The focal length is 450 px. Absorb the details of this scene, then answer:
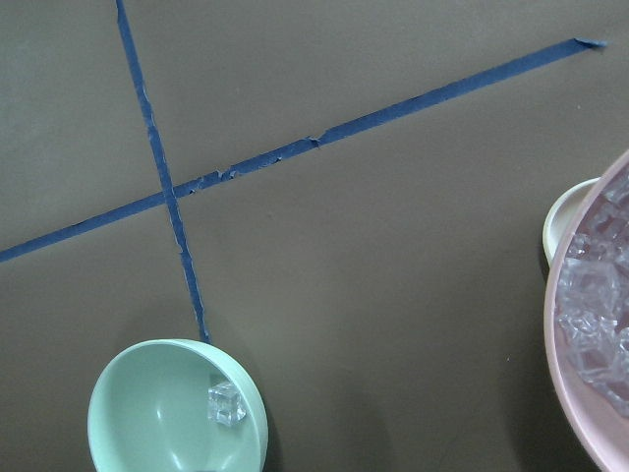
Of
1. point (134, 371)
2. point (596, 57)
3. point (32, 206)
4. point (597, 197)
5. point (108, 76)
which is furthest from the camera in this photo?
point (32, 206)

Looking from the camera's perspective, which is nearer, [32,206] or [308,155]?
[308,155]

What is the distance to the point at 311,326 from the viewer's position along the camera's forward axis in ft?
1.112

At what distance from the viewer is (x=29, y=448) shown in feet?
1.382

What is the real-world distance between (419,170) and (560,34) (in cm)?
12.0

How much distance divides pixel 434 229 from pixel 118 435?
280 millimetres

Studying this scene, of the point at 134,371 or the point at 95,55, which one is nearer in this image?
the point at 134,371

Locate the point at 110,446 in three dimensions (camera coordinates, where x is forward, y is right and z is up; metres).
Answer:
(0.337, -0.153, -0.158)

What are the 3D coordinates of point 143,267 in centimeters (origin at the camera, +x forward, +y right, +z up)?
(38.0, -14.4, -2.8)

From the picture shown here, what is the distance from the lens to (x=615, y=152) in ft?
0.914

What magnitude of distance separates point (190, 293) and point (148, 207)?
0.261ft

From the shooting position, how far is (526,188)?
0.294 m

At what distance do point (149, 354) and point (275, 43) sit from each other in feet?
0.809

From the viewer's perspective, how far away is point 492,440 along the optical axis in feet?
0.991

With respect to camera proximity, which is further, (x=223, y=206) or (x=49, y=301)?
(x=49, y=301)

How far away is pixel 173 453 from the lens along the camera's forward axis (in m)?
0.353

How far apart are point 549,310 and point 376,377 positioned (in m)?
0.154

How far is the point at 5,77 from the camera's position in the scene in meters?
0.422

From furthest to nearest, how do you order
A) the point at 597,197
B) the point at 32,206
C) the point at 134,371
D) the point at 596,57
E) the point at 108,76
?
the point at 32,206, the point at 108,76, the point at 134,371, the point at 596,57, the point at 597,197

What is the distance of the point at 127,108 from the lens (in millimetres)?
382

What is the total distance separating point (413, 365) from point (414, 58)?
21.2 centimetres

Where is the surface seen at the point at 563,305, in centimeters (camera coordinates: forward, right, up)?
(23.5, 12.8, -3.7)

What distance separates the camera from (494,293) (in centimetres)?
30.0
